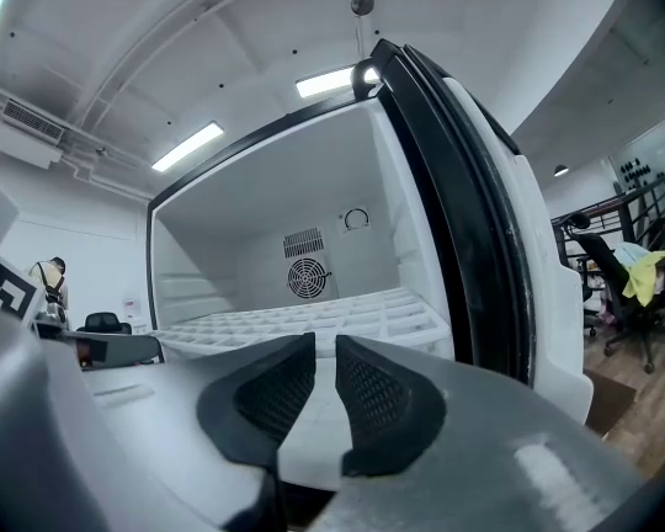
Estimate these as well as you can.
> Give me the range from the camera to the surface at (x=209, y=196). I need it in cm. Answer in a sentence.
The surface at (x=209, y=196) appears at a camera distance of 23.2 cm.
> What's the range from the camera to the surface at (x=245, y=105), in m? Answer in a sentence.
The camera sees the surface at (x=245, y=105) at a depth of 1.759 m.
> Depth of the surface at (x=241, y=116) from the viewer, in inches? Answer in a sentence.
The z-distance from the camera to the surface at (x=241, y=116) is 75.1 in.
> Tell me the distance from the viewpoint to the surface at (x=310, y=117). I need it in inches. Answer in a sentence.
From where the picture was taken, the surface at (x=310, y=117) is about 6.0 in away.
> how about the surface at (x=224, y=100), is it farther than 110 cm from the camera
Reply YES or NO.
YES.
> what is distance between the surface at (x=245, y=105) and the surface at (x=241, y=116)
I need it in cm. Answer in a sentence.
The actual distance between the surface at (x=245, y=105) and the surface at (x=241, y=116) is close to 19.0 cm.
